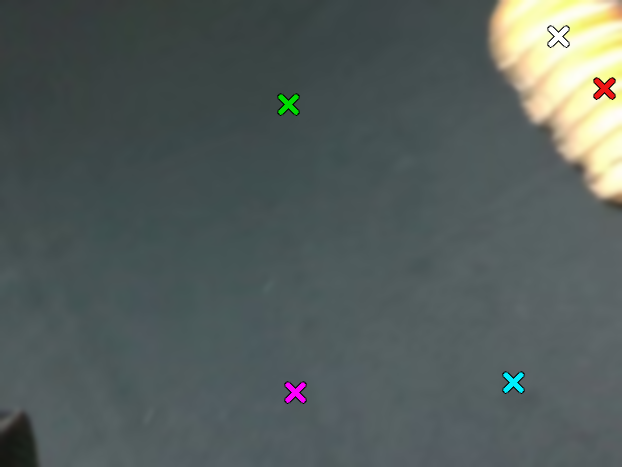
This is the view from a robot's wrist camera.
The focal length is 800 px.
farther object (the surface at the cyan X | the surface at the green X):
The surface at the green X.
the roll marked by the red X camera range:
0.41 meters.
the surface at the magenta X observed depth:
0.41 meters.
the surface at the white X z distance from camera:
0.42 meters.
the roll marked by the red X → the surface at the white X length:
0.04 meters.
